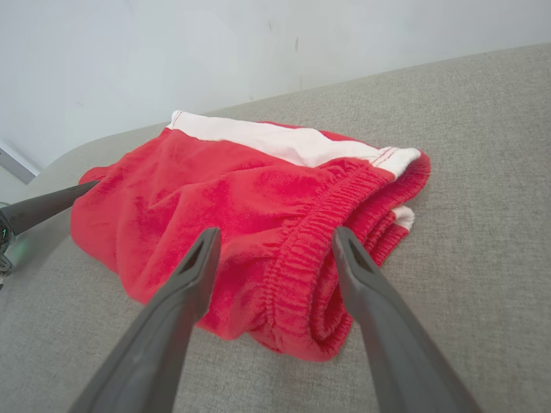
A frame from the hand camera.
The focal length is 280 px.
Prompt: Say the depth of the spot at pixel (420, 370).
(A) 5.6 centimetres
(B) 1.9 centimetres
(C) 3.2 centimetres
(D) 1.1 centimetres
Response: A

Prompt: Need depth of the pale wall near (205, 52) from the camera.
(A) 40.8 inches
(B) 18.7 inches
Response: B

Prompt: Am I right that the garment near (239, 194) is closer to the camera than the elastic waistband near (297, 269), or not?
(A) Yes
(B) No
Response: B

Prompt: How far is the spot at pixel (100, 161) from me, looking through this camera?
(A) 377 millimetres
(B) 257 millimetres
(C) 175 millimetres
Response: A

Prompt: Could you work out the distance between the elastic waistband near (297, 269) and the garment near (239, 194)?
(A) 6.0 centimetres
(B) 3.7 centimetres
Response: A

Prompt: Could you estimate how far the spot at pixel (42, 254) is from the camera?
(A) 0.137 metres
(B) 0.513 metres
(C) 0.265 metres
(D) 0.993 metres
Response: C

